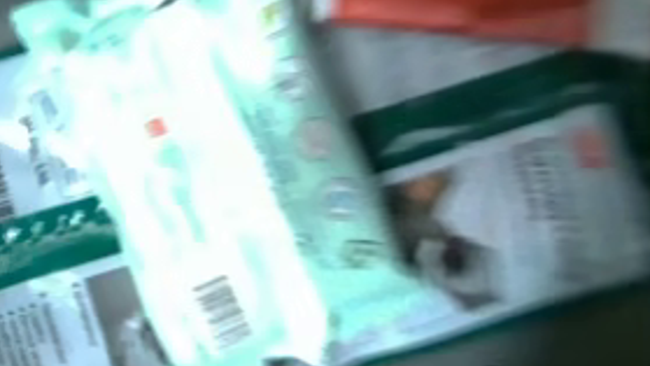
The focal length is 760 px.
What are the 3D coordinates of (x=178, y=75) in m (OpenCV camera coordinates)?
(-0.046, -0.033, 0.231)

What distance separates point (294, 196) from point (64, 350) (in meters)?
0.089

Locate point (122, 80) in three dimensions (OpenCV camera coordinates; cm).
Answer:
(-6.3, -3.2, 22.9)

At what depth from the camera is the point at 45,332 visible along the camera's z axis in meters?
0.233

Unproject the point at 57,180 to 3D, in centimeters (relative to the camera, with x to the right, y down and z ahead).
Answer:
(-8.5, -0.1, 23.1)

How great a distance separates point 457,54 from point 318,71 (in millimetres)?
49

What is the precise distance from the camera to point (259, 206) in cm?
22.8

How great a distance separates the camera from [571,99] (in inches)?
10.51

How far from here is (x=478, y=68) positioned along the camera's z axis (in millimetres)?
259

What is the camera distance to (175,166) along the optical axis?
228 millimetres

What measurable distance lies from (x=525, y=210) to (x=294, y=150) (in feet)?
0.274

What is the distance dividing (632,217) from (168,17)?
16.9cm

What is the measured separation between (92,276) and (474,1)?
15.1 centimetres

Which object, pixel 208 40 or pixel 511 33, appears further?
pixel 511 33

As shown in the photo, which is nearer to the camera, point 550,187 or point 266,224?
point 266,224

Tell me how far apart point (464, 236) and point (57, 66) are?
0.470 feet

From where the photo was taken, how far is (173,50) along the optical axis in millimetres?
230

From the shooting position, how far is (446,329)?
0.264 metres

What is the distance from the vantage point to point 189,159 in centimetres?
22.9

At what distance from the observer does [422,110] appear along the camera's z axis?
0.255 meters

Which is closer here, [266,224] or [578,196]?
[266,224]
